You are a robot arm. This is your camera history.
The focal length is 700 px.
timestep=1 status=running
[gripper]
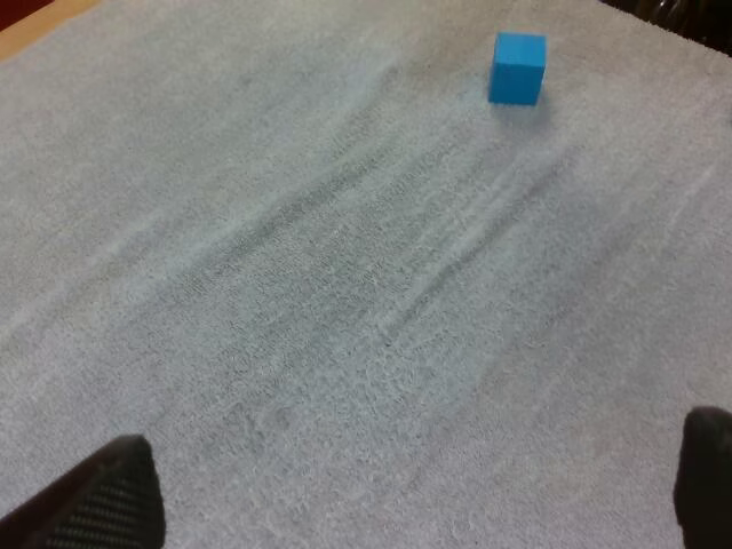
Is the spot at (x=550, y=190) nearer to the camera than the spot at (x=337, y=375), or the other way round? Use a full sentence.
Between the spot at (x=550, y=190) and the spot at (x=337, y=375), the nearer to the camera turns out to be the spot at (x=337, y=375).
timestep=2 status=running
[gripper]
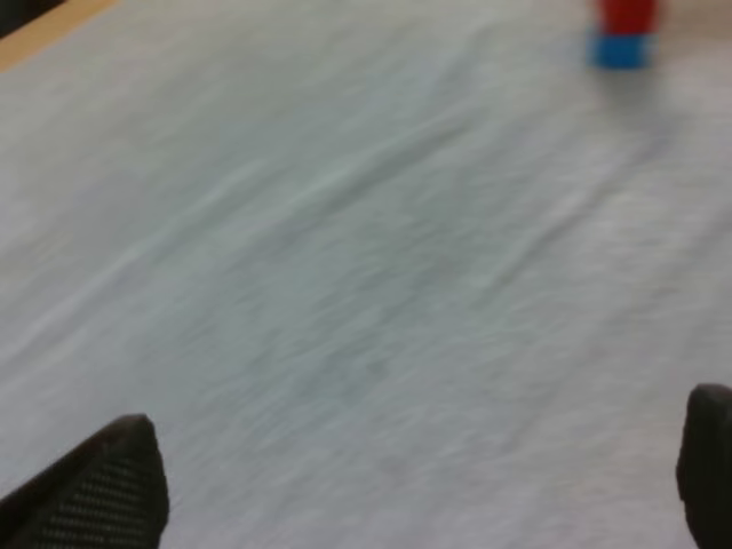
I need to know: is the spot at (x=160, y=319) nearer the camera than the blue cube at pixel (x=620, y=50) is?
yes
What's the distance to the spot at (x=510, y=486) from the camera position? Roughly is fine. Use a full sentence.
Looking through the camera, the spot at (x=510, y=486) is about 0.37 m away.
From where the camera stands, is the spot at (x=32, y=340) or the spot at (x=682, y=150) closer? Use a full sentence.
In this photo, of the spot at (x=32, y=340) and the spot at (x=682, y=150), the one closer to the camera is the spot at (x=32, y=340).
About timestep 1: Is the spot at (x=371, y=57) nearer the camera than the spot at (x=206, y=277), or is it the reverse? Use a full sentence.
In the depth comparison of the spot at (x=371, y=57) and the spot at (x=206, y=277), the closer one is the spot at (x=206, y=277).
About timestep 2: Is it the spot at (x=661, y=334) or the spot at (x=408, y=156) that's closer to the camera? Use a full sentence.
From the camera's viewpoint, the closer of the spot at (x=661, y=334) and the spot at (x=408, y=156) is the spot at (x=661, y=334).
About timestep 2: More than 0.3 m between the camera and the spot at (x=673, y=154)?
yes
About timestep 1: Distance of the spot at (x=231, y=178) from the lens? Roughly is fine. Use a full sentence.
The camera is separated from the spot at (x=231, y=178) by 0.51 m.
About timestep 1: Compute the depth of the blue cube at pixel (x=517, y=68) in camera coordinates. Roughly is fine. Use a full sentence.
Along the camera's viewing axis, the blue cube at pixel (x=517, y=68) is 0.53 m out.
